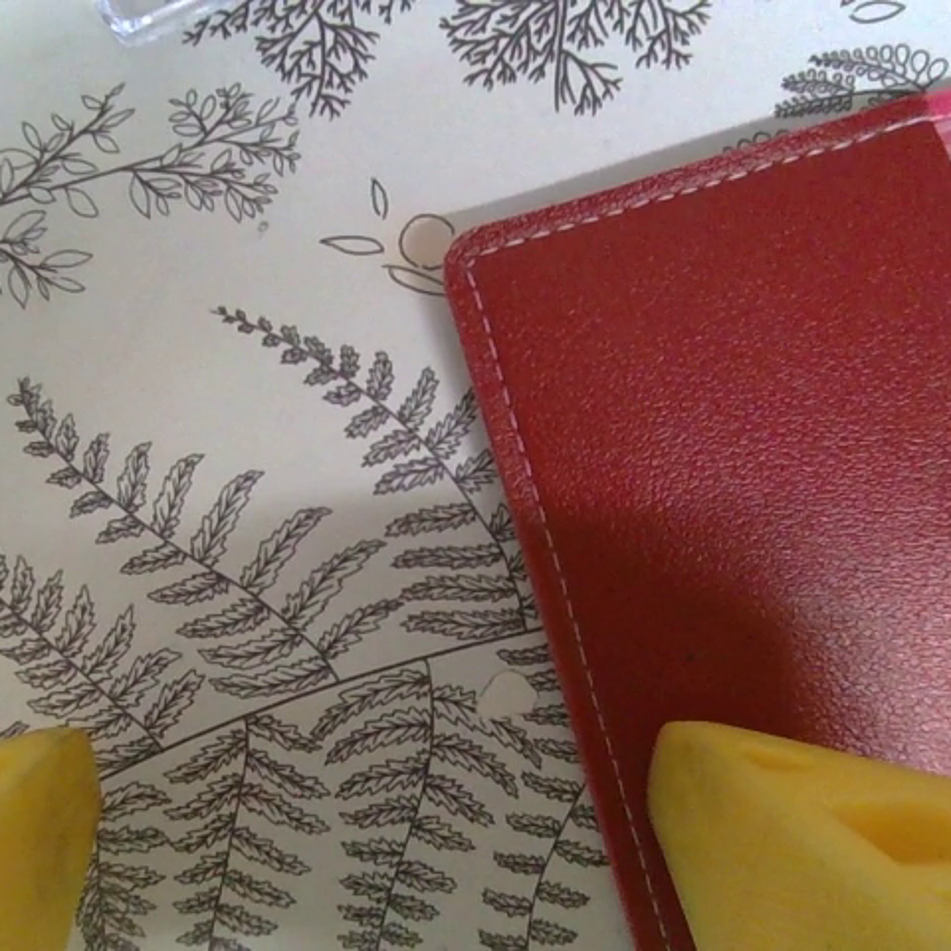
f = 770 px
You point straight at the red card holder at <732, 355> after moving four centimetres to the right and four centimetres up.
The gripper's remaining advance to be level with the red card holder at <732, 355> is two centimetres.
